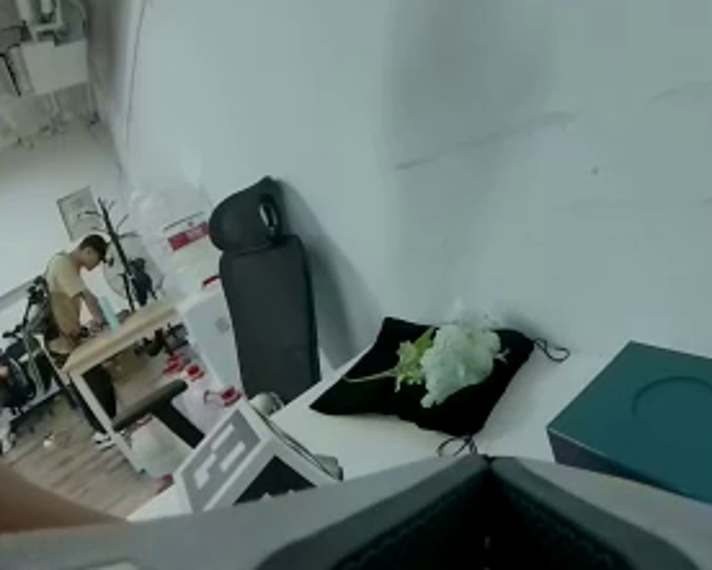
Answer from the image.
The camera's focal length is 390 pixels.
Between the surface at (465, 42) and the surface at (643, 403), the distance is 0.446m.
Comparing the surface at (643, 403) and the surface at (537, 308), the more distant object is the surface at (537, 308).
The depth at the surface at (277, 55) is 0.785m.
The surface at (256, 55) lies at roughly 0.861m from the camera.
The depth of the surface at (349, 37) exceeds that of the surface at (465, 42) by 0.166m.
From the viewpoint of this photo, the surface at (483, 174) is 0.478m away.
Straight-line distance, the surface at (256, 55) to the surface at (483, 174): 0.672m.
